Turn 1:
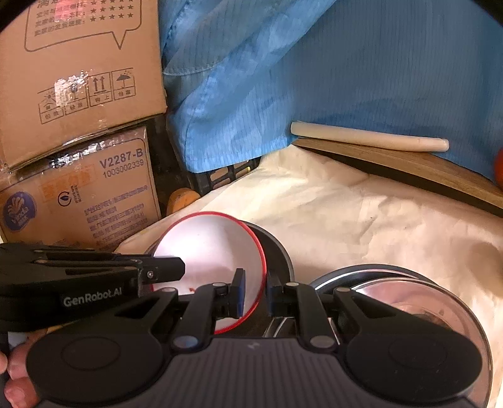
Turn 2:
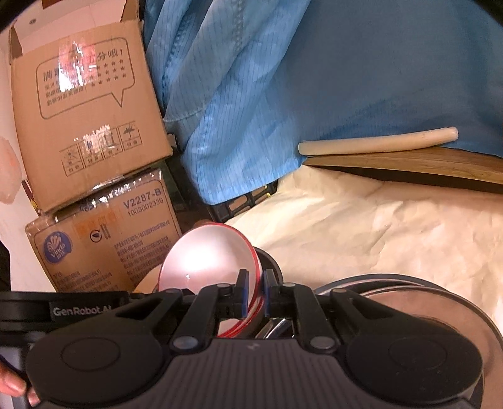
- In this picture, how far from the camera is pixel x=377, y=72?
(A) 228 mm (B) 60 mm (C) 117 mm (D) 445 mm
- A
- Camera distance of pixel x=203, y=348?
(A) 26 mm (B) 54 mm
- B
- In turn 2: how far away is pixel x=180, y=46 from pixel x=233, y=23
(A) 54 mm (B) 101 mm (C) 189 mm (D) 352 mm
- B
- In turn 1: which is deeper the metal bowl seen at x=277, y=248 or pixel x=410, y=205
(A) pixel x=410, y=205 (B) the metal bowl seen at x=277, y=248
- A
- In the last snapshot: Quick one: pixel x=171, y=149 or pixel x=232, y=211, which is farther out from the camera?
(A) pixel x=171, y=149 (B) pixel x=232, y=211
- B
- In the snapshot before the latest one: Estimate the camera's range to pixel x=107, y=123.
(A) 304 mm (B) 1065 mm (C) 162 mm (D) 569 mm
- C
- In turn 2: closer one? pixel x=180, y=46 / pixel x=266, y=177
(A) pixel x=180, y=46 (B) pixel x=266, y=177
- A
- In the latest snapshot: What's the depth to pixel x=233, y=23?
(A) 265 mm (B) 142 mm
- B
